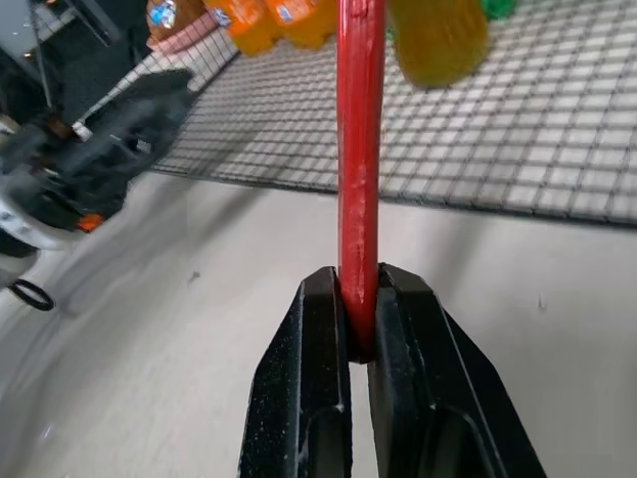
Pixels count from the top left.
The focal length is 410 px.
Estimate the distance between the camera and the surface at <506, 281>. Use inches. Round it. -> 6 inches
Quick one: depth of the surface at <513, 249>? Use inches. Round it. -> 6 inches
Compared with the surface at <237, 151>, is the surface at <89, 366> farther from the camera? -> No
